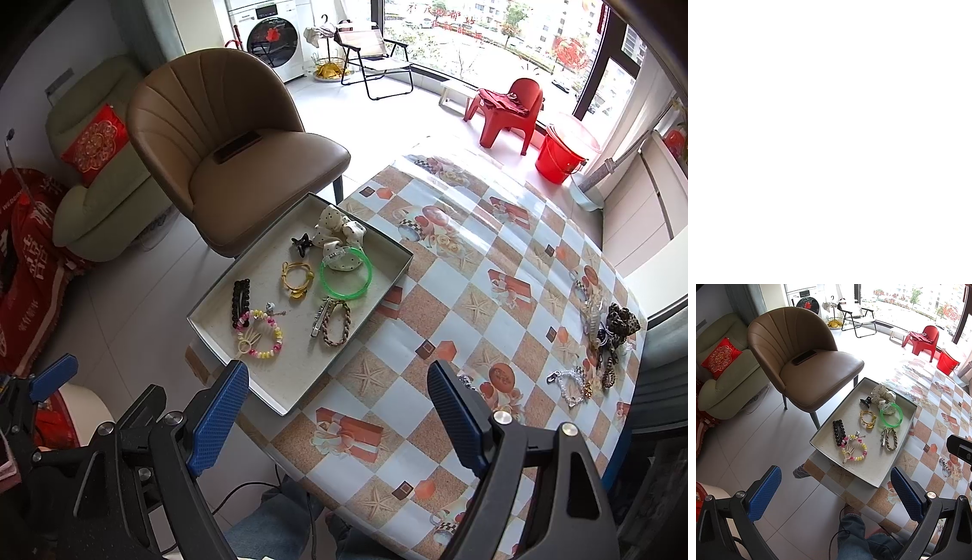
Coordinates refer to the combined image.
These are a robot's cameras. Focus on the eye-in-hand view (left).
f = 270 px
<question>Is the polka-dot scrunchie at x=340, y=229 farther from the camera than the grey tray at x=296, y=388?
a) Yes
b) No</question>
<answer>a) Yes</answer>
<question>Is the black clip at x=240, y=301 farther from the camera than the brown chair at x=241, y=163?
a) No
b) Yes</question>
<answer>a) No</answer>
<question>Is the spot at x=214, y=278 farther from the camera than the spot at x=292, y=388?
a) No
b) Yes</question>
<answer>b) Yes</answer>
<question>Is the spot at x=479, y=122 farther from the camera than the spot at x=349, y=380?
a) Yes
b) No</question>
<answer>a) Yes</answer>
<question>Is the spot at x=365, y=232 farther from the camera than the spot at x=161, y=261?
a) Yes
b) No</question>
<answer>b) No</answer>
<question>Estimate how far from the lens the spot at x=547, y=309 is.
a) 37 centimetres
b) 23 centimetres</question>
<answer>a) 37 centimetres</answer>
